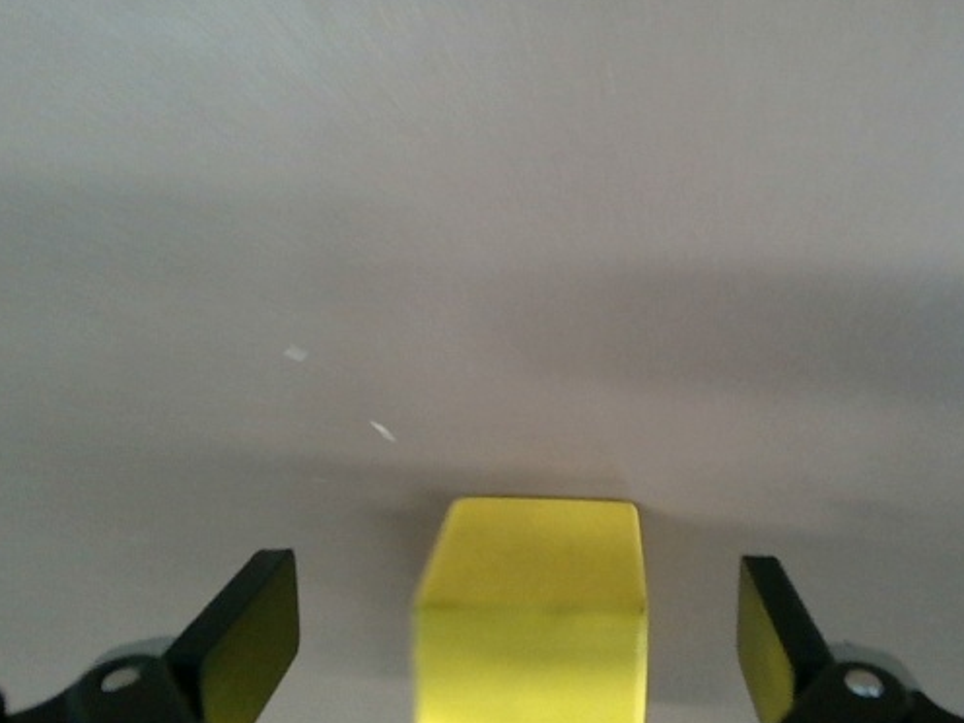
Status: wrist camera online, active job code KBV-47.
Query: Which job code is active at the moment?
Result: The active job code is KBV-47.
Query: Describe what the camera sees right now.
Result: A yellow block with slightly rounded edges sits on a plain grey surface, between two dark gripper fingers with yellowish inner faces. Soft shadows fall across the surface, and a couple of small pale marks can be seen on it.
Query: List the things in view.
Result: yellow block, two gripper fingers, grey surface, small pale marks
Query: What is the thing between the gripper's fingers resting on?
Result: The yellow block is resting on a plain grey surface.
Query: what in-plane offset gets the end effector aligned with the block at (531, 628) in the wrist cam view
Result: Shift 0.2 centimetres right and 0.4 centimetres down.
